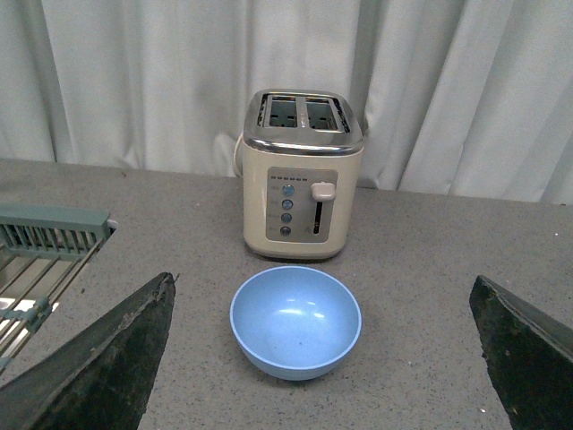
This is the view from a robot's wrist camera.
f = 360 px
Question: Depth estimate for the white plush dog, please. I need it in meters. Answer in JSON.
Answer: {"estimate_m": null}

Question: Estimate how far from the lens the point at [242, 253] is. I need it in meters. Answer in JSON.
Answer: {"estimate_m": 0.533}

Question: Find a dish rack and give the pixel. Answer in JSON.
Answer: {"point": [45, 260]}

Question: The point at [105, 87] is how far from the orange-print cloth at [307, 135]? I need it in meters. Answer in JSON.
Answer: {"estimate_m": null}

